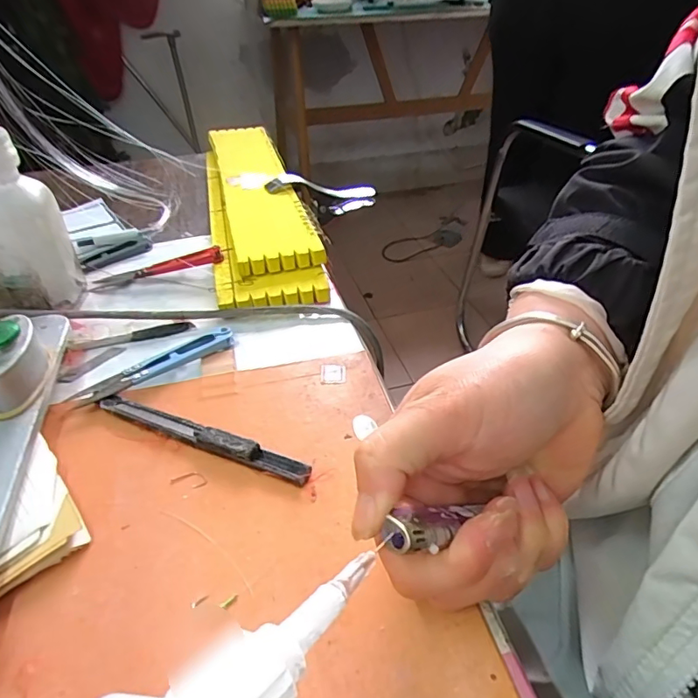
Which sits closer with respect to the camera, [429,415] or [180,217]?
[429,415]

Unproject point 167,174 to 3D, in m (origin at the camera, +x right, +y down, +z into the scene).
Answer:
(-0.198, -0.190, 0.557)

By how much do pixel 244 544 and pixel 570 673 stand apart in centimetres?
18.2

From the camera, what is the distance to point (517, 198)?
1.191 metres

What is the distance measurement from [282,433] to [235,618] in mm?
95

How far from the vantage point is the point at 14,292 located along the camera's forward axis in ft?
1.112

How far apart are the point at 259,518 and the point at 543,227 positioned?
0.711 ft

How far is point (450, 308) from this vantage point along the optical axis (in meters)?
1.482

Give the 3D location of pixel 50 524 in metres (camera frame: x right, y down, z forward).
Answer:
(-0.127, 0.075, 0.218)

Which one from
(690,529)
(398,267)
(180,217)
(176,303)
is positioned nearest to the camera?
(690,529)

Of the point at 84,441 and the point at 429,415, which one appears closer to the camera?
the point at 429,415

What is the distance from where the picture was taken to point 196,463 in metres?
0.255

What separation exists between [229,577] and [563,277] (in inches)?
7.52

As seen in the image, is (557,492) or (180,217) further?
(180,217)

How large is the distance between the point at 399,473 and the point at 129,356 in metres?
0.228

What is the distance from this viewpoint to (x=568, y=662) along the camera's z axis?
0.263 metres

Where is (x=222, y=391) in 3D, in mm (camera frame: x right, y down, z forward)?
(-73, 25, 297)

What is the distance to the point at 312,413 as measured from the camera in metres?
0.282

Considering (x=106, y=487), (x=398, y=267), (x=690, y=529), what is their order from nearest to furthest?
(x=690, y=529), (x=106, y=487), (x=398, y=267)

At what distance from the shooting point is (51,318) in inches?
12.91

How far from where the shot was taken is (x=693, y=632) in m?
0.179

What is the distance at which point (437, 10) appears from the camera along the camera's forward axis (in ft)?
4.960

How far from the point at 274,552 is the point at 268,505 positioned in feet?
0.079
